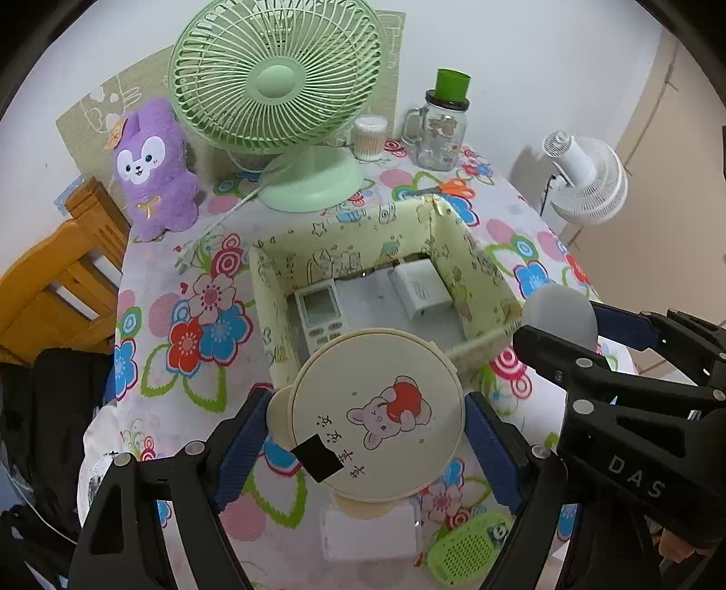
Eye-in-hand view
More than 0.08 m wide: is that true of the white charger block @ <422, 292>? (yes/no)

No.

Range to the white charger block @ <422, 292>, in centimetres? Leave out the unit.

27.7

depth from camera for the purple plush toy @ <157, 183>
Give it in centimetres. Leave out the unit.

27.7

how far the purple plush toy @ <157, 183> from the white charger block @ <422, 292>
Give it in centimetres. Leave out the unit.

38.7

